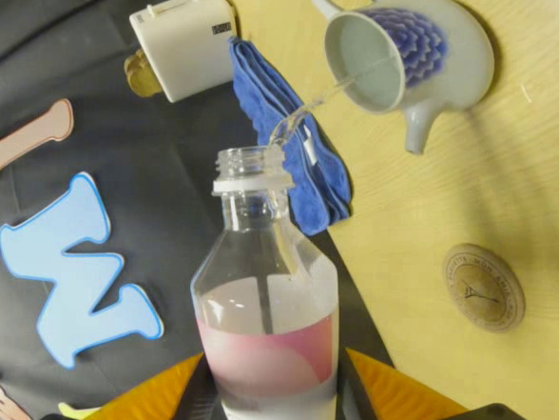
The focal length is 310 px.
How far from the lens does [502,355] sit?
0.214 metres

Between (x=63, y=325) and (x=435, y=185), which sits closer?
(x=435, y=185)

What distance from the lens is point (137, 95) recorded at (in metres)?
0.586

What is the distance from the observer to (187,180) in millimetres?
556

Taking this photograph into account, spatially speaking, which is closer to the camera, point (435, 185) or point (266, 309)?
point (266, 309)

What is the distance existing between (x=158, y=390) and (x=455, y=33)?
0.224 metres

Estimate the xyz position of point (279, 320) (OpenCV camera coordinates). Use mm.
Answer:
(0, 43, 99)

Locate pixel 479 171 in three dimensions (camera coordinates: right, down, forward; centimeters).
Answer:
(14.5, -3.3, 18.5)

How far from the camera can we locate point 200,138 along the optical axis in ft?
1.889

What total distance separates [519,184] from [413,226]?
159 mm

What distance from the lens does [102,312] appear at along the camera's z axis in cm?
49.0

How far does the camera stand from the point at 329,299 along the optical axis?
109mm

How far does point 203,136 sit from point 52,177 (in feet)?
1.177

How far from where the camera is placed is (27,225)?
49.9 cm

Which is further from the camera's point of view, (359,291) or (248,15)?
(359,291)

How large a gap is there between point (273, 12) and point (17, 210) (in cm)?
68.4

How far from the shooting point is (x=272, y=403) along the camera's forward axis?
10.1cm

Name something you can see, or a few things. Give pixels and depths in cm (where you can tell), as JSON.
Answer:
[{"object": "open teapot", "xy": [409, 62], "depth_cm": 11.0}, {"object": "round coaster", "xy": [483, 288], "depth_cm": 22.5}, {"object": "water bottle", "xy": [267, 324]}]
